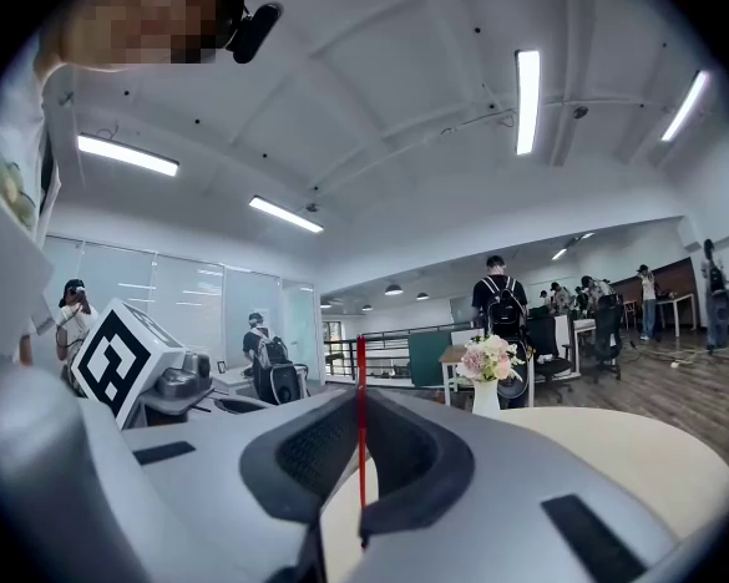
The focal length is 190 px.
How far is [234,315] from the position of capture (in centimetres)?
259.9

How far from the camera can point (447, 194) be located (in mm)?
2915

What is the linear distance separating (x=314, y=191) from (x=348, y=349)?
10.673 ft

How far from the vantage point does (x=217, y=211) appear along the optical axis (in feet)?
8.462

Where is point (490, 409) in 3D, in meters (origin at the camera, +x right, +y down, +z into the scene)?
(0.355, 0.331, 0.415)

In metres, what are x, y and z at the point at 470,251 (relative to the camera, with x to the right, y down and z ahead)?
(1.645, -0.640, 2.665)

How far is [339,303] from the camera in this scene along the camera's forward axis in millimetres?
4970

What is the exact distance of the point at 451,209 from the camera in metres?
2.870

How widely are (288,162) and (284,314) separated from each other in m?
2.655

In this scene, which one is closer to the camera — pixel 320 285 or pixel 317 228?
pixel 317 228

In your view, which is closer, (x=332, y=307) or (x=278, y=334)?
(x=278, y=334)

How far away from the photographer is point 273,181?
2439mm

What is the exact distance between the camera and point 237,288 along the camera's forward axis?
107.40 inches

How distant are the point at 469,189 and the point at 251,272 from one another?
3991 millimetres

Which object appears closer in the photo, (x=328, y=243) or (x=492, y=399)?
(x=492, y=399)

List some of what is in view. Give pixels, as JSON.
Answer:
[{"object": "thin red rod", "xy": [362, 450]}]

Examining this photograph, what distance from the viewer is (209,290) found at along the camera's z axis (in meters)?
2.362

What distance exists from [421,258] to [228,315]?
127.44 inches
